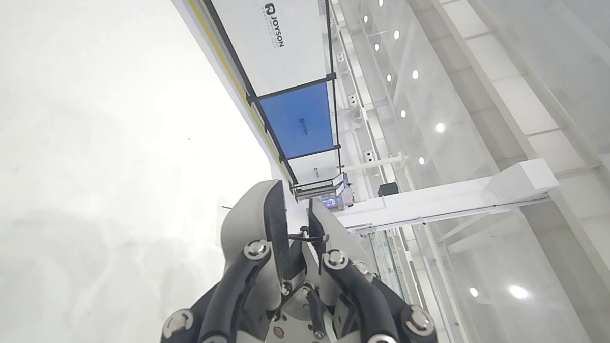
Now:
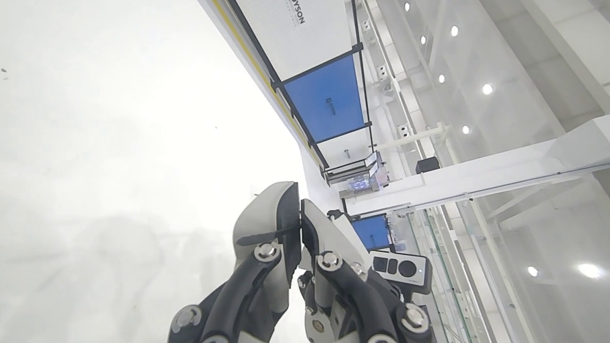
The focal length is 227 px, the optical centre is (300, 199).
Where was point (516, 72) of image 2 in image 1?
[463, 115]
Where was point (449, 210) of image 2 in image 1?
[405, 233]
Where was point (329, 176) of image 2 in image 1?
[297, 193]
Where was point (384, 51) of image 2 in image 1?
[355, 82]
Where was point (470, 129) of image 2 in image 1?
[425, 160]
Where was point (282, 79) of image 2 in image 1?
[258, 94]
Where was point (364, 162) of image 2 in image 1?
[331, 182]
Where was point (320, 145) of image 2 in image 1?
[291, 161]
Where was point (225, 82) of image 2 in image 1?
[202, 97]
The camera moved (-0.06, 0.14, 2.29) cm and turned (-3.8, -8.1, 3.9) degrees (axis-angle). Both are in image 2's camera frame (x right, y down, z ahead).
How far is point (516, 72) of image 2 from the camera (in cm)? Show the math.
In image 1: (463, 115)
Lens distortion: small
Without the rotation = (463, 115) rotated by (3.8, 8.1, -3.9) degrees = (516, 72)
Parallax in x = 516 - 516 = 0 px, too small to triangulate
Depth by eye: about 331.4 cm
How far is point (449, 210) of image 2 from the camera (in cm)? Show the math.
In image 1: (405, 233)
Lens distortion: small
Without the rotation = (405, 233) rotated by (3.8, 8.1, -3.9) degrees = (448, 211)
Parallax in x = 448 - 449 = -1 px, too small to triangulate
Depth by eye: about 487.2 cm
